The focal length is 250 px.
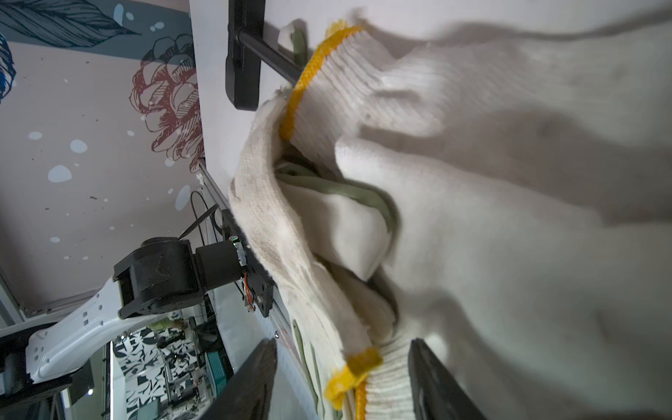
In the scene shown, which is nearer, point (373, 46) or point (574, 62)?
point (574, 62)

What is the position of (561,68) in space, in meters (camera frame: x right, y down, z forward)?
(0.063, -0.037, 0.067)

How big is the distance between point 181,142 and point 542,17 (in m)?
0.64

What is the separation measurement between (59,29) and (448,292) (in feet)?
2.11

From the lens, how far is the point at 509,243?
5.9cm

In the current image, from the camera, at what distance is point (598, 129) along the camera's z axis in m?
0.06

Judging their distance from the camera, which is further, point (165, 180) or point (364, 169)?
point (165, 180)

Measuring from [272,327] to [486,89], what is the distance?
36.7 centimetres

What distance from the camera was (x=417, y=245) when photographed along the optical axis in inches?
3.48

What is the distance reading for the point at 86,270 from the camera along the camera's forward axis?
22.17 inches

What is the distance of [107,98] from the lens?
46.1 cm

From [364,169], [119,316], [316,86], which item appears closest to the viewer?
[364,169]

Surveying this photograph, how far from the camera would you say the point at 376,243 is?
9.5 cm

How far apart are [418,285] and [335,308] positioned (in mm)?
34

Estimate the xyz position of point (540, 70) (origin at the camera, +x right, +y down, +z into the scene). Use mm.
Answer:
(61, -39, 72)

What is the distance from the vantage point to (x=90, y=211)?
0.52 m

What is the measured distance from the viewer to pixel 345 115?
11.9 centimetres

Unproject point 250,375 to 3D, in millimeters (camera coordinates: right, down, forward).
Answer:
(-26, 47, 75)

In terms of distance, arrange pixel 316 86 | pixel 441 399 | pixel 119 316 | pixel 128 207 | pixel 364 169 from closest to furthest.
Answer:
1. pixel 441 399
2. pixel 364 169
3. pixel 316 86
4. pixel 119 316
5. pixel 128 207

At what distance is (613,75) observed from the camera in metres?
0.06

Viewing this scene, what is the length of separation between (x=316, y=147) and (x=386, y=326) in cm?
9.0

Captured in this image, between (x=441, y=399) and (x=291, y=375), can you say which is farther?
(x=291, y=375)

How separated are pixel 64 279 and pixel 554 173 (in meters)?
0.83
